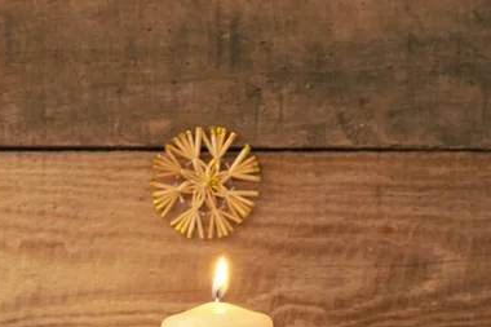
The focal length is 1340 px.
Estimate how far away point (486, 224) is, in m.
0.756
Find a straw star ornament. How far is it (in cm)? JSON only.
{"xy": [204, 182], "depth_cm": 75.7}
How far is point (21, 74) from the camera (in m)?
0.776
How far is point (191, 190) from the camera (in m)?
0.758
